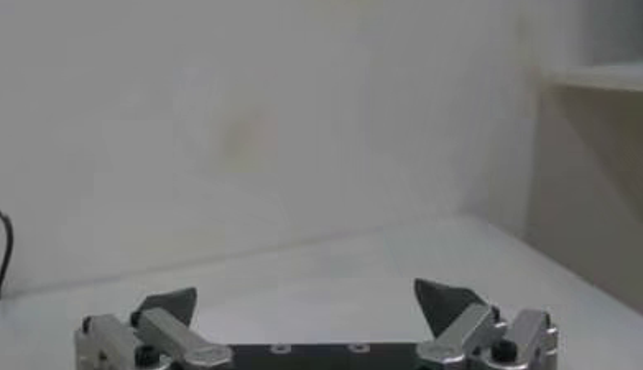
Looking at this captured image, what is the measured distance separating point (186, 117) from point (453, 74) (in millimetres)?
321

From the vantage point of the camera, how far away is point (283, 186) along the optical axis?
25.61 inches

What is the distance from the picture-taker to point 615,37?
69.2cm

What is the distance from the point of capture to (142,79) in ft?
1.953

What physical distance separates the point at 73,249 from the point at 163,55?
25.1 centimetres

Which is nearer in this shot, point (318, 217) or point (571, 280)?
point (571, 280)

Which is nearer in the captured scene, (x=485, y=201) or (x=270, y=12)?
(x=270, y=12)

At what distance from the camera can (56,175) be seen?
0.600 metres

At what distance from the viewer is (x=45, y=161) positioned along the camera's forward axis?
1.951 feet

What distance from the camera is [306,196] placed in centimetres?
65.8

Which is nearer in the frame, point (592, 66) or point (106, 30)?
point (106, 30)

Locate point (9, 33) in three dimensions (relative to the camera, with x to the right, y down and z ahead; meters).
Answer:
(-0.340, -0.165, 0.560)

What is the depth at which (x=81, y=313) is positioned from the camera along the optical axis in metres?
0.552

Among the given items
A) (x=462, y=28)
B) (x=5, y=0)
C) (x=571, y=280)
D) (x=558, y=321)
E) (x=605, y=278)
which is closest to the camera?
(x=558, y=321)

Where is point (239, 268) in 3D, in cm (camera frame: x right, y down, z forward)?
(-9.4, 9.4, 61.1)

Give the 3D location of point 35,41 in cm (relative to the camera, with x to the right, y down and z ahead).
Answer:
(-31.4, -15.7, 56.6)

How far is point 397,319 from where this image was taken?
0.450m

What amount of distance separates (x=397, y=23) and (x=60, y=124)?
15.90 inches

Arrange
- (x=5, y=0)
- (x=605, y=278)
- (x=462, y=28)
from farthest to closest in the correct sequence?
(x=605, y=278)
(x=462, y=28)
(x=5, y=0)

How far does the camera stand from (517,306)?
460mm

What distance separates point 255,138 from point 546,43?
374mm

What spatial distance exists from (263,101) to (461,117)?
0.243m

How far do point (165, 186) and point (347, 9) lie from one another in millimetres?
295
